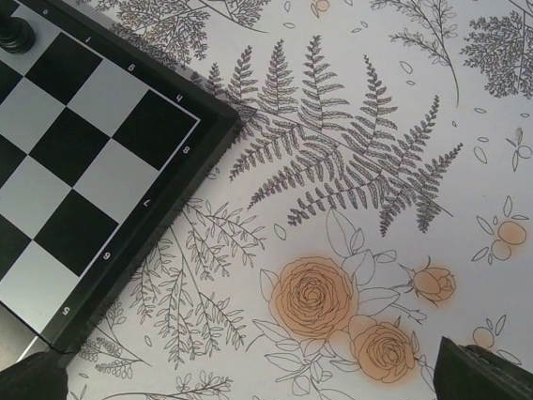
Operator: For the next grasp on the black pawn at x=15, y=37, shift left or shift right?
Robot: Left.
Operator: How much does the wrist need to advance for the fingertips to be even with the black pawn at x=15, y=37? I need it in cm.
Robot: 15.9 centimeters.
Operator: What's the distance from the claw tips to the board at x=31, y=155? I need it in cm.
Robot: 17.3 centimeters.
Operator: What vertical offset, in the gripper frame, lies between the black pawn at x=15, y=37 and the gripper's approach axis? I need it in cm.
Robot: Up by 7.3 centimeters.
